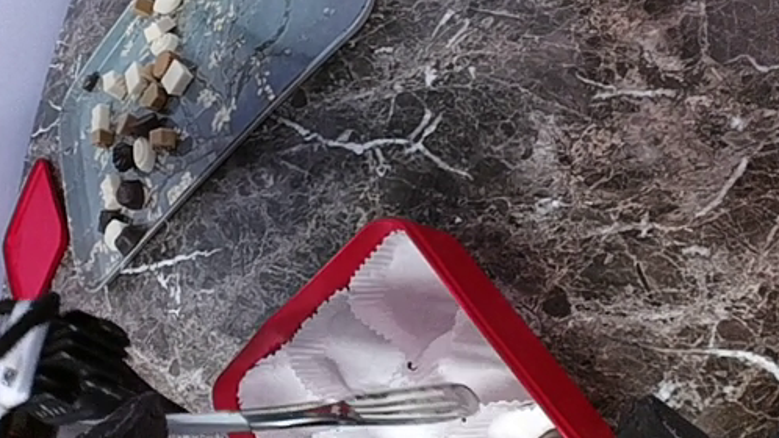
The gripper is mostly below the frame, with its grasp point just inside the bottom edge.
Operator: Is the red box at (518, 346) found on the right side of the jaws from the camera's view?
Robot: yes
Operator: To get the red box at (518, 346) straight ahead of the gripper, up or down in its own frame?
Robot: down
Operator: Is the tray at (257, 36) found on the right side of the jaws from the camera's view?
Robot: no
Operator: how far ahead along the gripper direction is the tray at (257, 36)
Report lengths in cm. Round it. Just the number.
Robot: 39
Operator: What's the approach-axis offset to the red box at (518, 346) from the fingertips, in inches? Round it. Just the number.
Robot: 5
